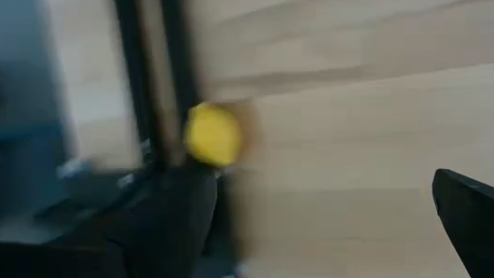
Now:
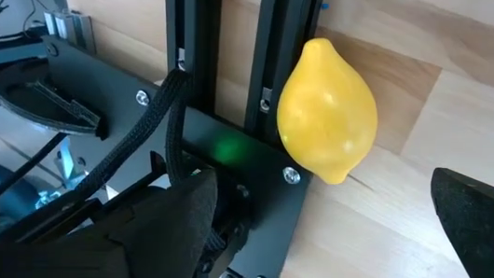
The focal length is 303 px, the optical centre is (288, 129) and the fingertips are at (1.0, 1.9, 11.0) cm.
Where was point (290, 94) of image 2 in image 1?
[186, 131]
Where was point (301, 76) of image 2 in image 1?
[190, 122]
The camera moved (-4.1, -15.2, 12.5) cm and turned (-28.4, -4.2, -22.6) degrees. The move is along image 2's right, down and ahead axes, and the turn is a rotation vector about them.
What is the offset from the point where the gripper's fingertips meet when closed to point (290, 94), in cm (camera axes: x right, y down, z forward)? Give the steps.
In image 1: (186, 131)
Lens distortion: small
Without the rotation = (186, 131) rotated by (28.4, 4.2, 22.6) degrees = (236, -70)
Shift in y = -70 − 94 = -164 px
Pixels from centre = -70 − 129 = -199 px
Depth = (focal length × move down − pixels from centre × move ahead) ÷ shift = (303 × (-15.2) − (-199) × 12.5) ÷ (-164) = (-4605.6 − (-2487.5)) ÷ (-164) = -2118.1 ÷ (-164) = 12.9 cm
Right of the camera = (x − centre x) × depth ÷ focal length = (290 − 288) × 12.9 ÷ 303 = 0.1 cm
Down from the camera = (y − centre y) × depth ÷ focal length = (94 − 129) × 12.9 ÷ 303 = -1.5 cm
Offset = (right, down, depth) − fingertips = (0.1, -1.5, 12.9) − (1.0, 1.9, 11.0) = (-0.9, -3.4, 1.9) cm
Between the fingers? no
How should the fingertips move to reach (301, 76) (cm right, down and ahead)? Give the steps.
In image 1: (190, 122)
Lens distortion: small
Without the rotation = (190, 122) rotated by (28.4, 4.2, 22.6) degrees = (243, -80)
Shift in y = -80 − 76 = -156 px
Pixels from centre = -80 − 129 = -209 px
Depth = (focal length × move down − pixels from centre × move ahead) ÷ shift = (303 × (-15.2) − (-209) × 12.5) ÷ (-156) = (-4605.6 − (-2612.5)) ÷ (-156) = -1993.1 ÷ (-156) = 12.8 cm
Right of the camera = (x − centre x) × depth ÷ focal length = (301 − 288) × 12.8 ÷ 303 = 0.5 cm
Down from the camera = (y − centre y) × depth ÷ focal length = (76 − 129) × 12.8 ÷ 303 = -2.2 cm
Offset = (right, down, depth) − fingertips = (0.5, -2.2, 12.8) − (1.0, 1.9, 11.0) = (-0.5, -4.1, 1.8) cm
Between the fingers? no
